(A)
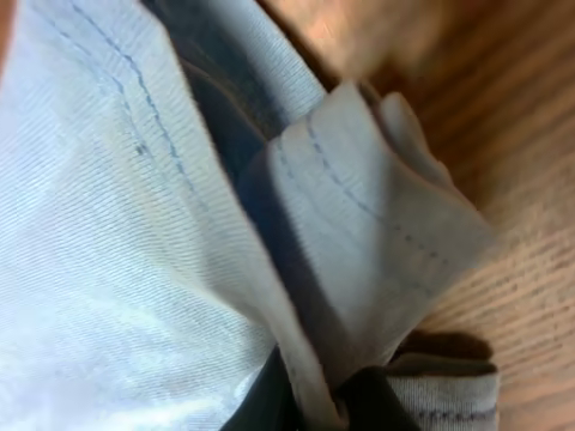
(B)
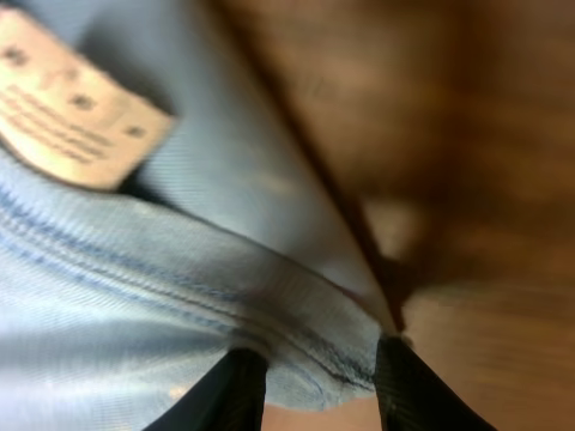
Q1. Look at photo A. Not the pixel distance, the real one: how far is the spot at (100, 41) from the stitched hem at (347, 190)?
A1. Estimated: 6.0 cm.

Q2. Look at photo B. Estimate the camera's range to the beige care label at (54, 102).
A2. The depth is 8.9 cm.

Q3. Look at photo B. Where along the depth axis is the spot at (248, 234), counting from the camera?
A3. It's roughly 9.9 cm from the lens.

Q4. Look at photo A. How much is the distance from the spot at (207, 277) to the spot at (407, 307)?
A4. The distance is about 5.0 cm.

